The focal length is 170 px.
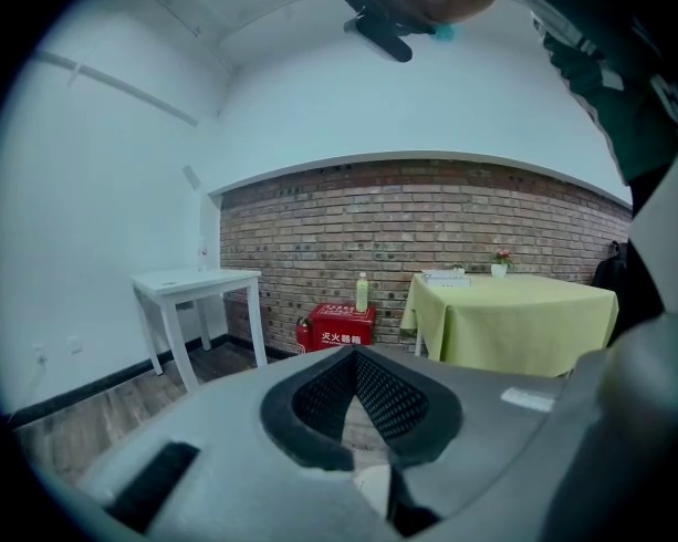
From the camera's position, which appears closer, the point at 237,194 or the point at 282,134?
the point at 282,134

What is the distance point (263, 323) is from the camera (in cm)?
125.9

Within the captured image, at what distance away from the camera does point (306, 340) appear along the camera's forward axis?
962 mm

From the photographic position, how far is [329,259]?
104.5 centimetres

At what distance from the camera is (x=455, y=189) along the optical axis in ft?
2.579

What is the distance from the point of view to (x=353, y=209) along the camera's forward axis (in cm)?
97.5

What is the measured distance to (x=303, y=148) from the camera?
2.900ft

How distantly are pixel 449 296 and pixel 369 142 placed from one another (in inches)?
34.73

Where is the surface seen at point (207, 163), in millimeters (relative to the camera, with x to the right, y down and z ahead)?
(-1199, -954, 1131)

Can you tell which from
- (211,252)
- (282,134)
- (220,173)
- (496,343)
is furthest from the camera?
(211,252)

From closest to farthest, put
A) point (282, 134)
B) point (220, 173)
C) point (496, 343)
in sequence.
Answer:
point (496, 343)
point (282, 134)
point (220, 173)

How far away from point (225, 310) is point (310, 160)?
4.790 feet

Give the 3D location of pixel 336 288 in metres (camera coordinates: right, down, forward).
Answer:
(-0.014, 0.108, 1.046)

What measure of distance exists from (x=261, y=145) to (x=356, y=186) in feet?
2.511

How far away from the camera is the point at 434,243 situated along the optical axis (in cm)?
85.6

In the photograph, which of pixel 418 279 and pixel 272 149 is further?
pixel 272 149

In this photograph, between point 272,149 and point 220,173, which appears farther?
point 220,173

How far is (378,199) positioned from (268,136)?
36.06 inches

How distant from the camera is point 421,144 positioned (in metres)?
0.696

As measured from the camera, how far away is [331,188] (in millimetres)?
1001

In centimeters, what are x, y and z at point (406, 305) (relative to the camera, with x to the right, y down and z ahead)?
(38.5, 20.2, 90.5)

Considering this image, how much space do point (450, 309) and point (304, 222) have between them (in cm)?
97.3

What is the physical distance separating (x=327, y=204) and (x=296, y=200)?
0.232 meters
